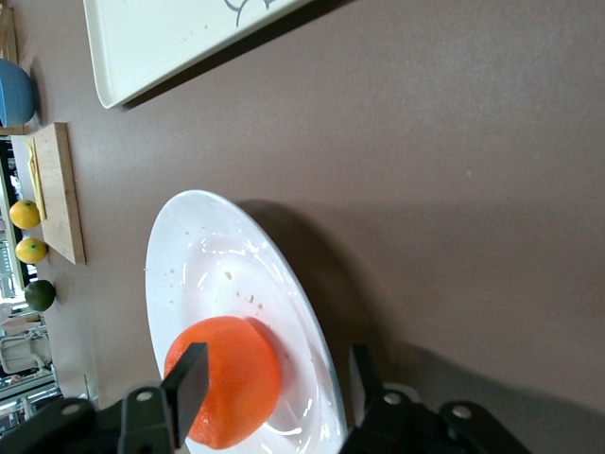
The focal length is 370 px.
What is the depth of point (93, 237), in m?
0.57
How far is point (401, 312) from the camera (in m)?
0.17
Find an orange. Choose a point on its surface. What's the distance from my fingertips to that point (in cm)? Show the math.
Where the fingertips would meet: pixel (280, 361), depth ≈ 16.4 cm
Orange: pixel (227, 382), depth ≈ 19.1 cm
Ahead = object depth - fingertip depth = 19.1 - 16.4 = 2.7 cm
Right of the fingertips ≈ -3.0 cm
Down from the fingertips ≈ 2.1 cm
Straight-line distance = √(ahead² + right² + down²) = √(2.7² + (-3.0)² + 2.1²) = 4.5 cm
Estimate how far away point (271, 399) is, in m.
0.21
